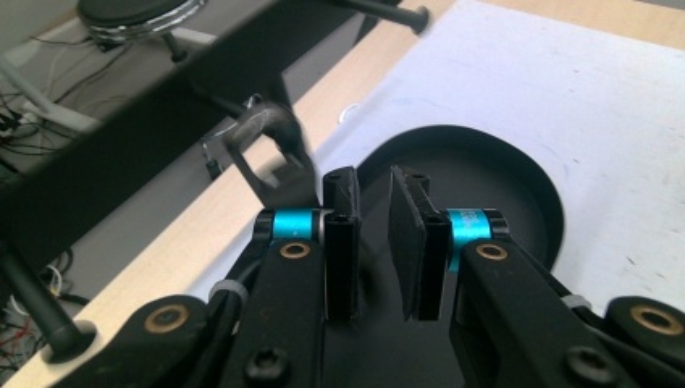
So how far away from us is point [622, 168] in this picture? It's 0.303 m away.
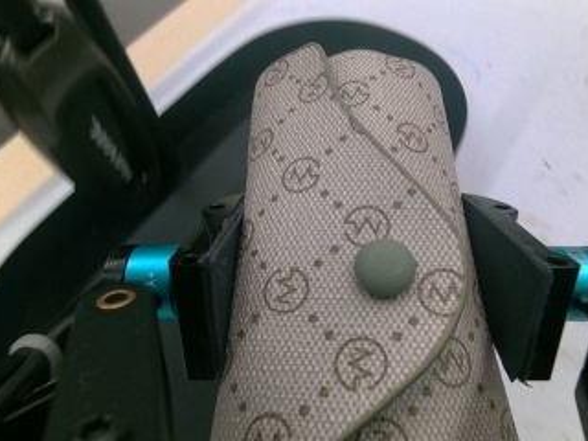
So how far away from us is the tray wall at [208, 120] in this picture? It's 0.253 m away.
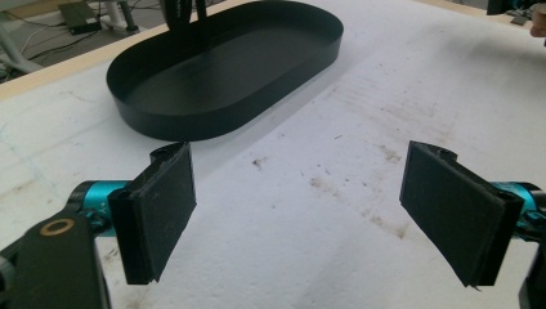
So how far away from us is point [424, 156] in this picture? It's 0.092 m away.
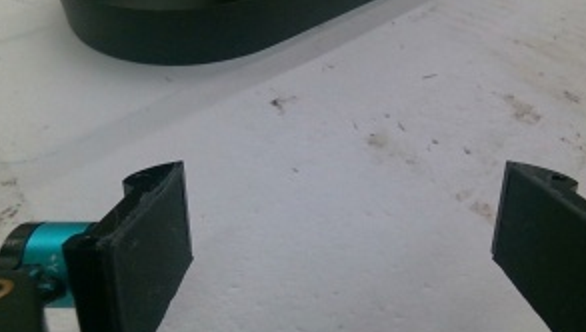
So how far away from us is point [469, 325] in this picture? It's 0.129 m away.
